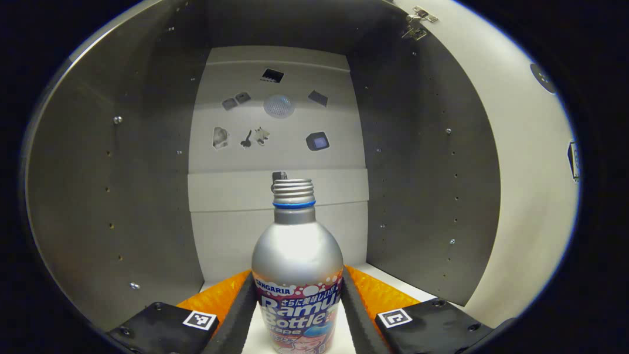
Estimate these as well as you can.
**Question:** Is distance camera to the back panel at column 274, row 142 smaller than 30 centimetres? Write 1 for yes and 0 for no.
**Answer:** 0

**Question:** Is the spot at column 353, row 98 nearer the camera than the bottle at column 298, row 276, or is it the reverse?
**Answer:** the bottle at column 298, row 276

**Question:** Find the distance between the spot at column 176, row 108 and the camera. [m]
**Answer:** 0.223 metres

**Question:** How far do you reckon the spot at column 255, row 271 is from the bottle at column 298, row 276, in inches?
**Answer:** 1.2 inches

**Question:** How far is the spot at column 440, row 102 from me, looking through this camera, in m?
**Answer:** 0.199 metres

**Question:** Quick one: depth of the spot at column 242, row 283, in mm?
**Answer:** 105 millimetres

